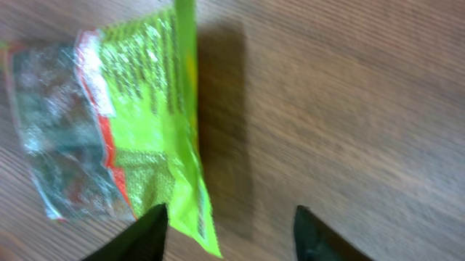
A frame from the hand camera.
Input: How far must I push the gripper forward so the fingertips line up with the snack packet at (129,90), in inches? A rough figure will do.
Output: 2 in
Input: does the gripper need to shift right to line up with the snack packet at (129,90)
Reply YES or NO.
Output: NO
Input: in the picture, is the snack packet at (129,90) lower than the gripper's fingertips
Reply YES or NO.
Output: NO
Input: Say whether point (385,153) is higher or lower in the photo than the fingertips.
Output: higher
